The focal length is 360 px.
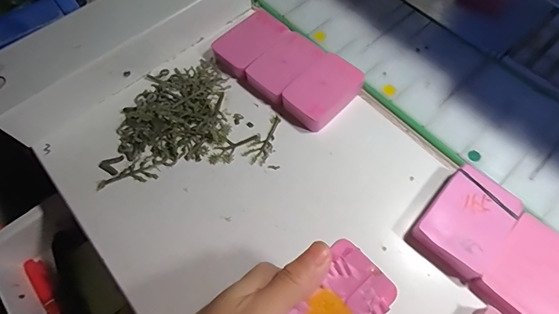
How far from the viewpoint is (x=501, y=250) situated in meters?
0.251

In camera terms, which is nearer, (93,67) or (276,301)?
(276,301)

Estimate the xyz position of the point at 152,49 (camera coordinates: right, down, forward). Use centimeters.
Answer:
(-12.2, -10.4, 34.9)

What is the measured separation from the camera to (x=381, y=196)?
0.296 m

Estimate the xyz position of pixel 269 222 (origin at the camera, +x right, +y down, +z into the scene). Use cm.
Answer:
(-0.7, 5.3, 29.6)

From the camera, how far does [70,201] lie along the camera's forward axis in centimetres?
31.7

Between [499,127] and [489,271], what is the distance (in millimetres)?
133

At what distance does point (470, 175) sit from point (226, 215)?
0.198 meters

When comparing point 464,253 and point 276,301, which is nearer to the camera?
point 276,301

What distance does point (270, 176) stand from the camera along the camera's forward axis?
310 mm

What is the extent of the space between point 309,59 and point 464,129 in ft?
0.510

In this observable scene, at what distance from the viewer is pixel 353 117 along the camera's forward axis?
32.9 centimetres

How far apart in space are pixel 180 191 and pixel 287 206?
91 millimetres

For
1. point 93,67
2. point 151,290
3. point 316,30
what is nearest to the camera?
point 151,290

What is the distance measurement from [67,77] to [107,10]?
0.302 ft

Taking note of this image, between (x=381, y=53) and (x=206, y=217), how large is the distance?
22.9cm

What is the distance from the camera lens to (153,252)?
296mm

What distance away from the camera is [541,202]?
274 millimetres

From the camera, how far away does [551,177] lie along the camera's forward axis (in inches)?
11.09

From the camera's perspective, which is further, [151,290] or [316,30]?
[316,30]

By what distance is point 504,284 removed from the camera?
0.803ft

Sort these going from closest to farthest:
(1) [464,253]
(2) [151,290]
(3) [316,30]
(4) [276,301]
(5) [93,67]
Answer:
1. (4) [276,301]
2. (1) [464,253]
3. (2) [151,290]
4. (5) [93,67]
5. (3) [316,30]

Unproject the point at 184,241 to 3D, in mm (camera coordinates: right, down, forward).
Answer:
(-74, 67, 296)
